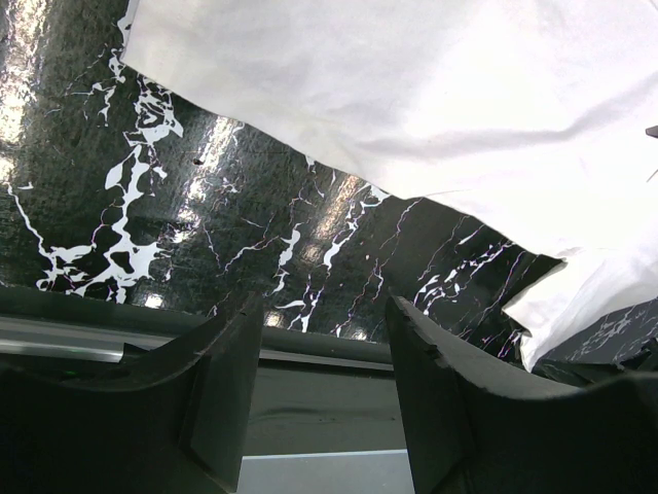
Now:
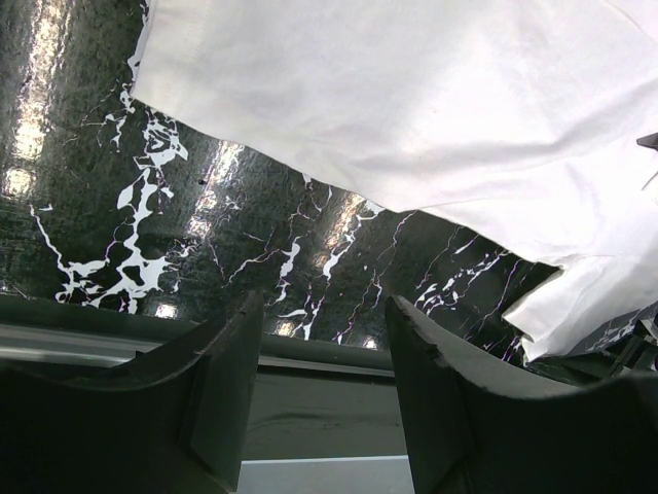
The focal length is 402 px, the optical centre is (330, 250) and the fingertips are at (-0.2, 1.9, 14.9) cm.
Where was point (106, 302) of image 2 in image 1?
[92, 290]
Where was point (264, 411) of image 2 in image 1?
[259, 405]
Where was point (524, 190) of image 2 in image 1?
[533, 179]
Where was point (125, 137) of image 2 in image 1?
[115, 109]
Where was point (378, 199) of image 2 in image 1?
[384, 184]
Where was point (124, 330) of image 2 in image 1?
[112, 321]
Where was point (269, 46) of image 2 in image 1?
[274, 13]
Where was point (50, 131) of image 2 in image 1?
[30, 99]
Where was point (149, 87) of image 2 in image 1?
[142, 52]
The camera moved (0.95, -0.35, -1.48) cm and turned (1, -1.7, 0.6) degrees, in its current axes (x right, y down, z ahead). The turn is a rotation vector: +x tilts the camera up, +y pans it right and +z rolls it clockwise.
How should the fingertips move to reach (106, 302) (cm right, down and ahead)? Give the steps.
In image 1: (92, 290)
Lens distortion: small
Corrected for the turn = (92, 290) rotated by (-1, 1.7, -0.6) degrees = (108, 299)
Shift in y = 299 − 302 = -3 px, too small to triangulate
Depth ≈ 26.0 cm
Right of the camera ≈ -14.7 cm
Down from the camera ≈ 3.4 cm
Offset = (right, down, depth) − fingertips = (-14.7, 3.4, 26.0) − (-0.2, 1.9, 14.9) = (-14.5, 1.5, 11.1) cm
Between the fingers? no
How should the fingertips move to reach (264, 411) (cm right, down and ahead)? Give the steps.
In image 1: (259, 405)
Lens distortion: small
Corrected for the turn = (259, 405) rotated by (-1, 1.7, -0.6) degrees = (272, 413)
Shift in x = 272 − 264 = 8 px, too small to triangulate
Depth ≈ 37.1 cm
Right of the camera = (x − centre x) × depth / focal length = (264 − 330) × 37.1 / 402 = -6.1 cm
Down from the camera = (y − centre y) × depth / focal length = (411 − 250) × 37.1 / 402 = 14.9 cm
Offset = (right, down, depth) − fingertips = (-6.1, 14.9, 37.1) − (-0.2, 1.9, 14.9) = (-5.9, 13.0, 22.2) cm
Between the fingers? no
